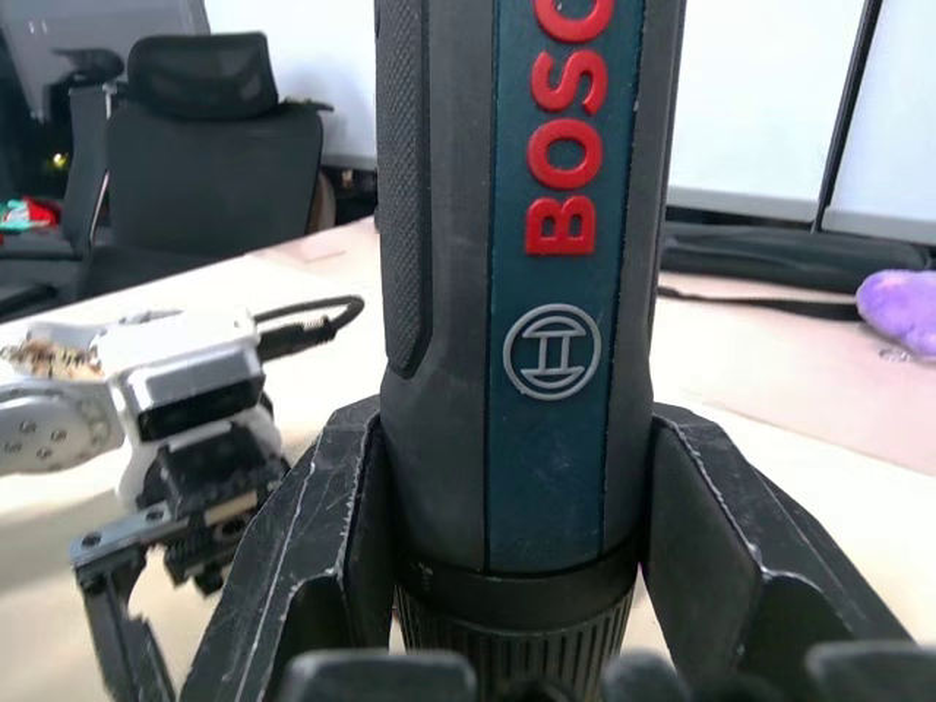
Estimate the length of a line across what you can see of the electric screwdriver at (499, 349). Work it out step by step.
True span: about 3.3 cm
Edges: (386, 349), (648, 349)
Span in the image = 648 - 386 = 262 px
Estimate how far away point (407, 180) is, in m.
0.07
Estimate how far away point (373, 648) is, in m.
0.06
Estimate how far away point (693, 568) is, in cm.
6.7
